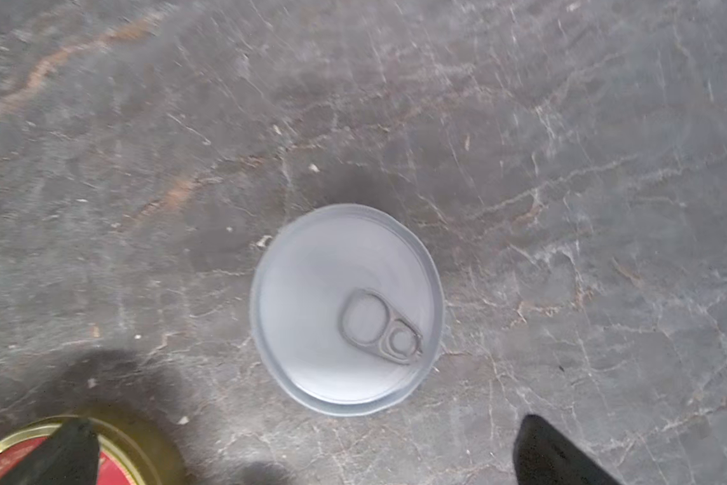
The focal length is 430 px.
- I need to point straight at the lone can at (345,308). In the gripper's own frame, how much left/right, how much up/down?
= Right 1.7 cm / down 2.1 cm.
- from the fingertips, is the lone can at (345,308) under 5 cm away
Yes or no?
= No.
